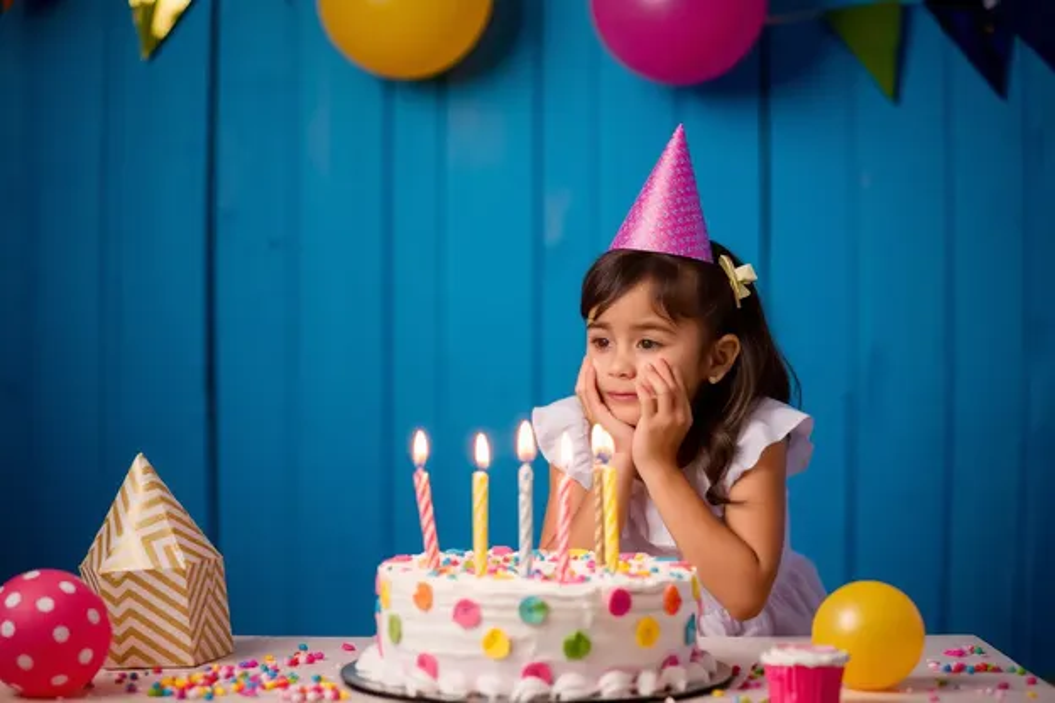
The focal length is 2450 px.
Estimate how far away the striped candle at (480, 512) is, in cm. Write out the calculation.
Endpoints: (482, 432), (478, 575)
Real size ≈ 10.3 cm
Size in the image = sqrt((482 - 478)^2 + (575 - 432)^2) = 143 px
Distance = focal length * real size / size in the image = 2450 * 10.3 / 143 = 176.5 cm
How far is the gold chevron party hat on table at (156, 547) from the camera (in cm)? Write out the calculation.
Endpoints: (136, 455), (197, 666)
Real size ≈ 16.6 cm
Size in the image = sqrt((197 - 136)^2 + (666 - 455)^2) = 220 px
Distance = focal length * real size / size in the image = 2450 * 16.6 / 220 = 184.9 cm
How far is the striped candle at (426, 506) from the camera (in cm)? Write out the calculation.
Endpoints: (418, 428), (431, 568)
Real size ≈ 10.3 cm
Size in the image = sqrt((431 - 418)^2 + (568 - 428)^2) = 141 px
Distance = focal length * real size / size in the image = 2450 * 10.3 / 141 = 179.0 cm
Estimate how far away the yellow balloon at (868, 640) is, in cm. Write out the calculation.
Endpoints: (811, 636), (925, 636)
Real size ≈ 8.2 cm
Size in the image = 925 - 811 = 114 px
Distance = focal length * real size / size in the image = 2450 * 8.2 / 114 = 176.2 cm
